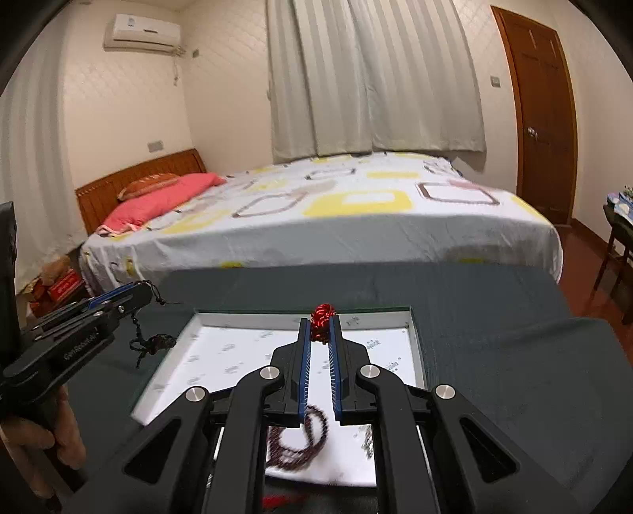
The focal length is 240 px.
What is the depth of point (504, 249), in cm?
41.0
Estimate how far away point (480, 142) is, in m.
1.346
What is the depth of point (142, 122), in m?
1.320
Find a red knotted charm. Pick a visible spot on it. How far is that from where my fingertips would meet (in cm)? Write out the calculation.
Where the fingertips would meet: pixel (322, 332), depth ≈ 12.9 cm
Red knotted charm: pixel (323, 316), depth ≈ 12.9 cm
Forward = object depth − fingertip depth = 12.9 − 12.9 = 0.0 cm
Right of the fingertips ≈ 0.1 cm
Down from the fingertips ≈ -0.9 cm
Straight-line distance = √(forward² + right² + down²) = √(0.0² + 0.1² + (-0.9)²) = 0.9 cm
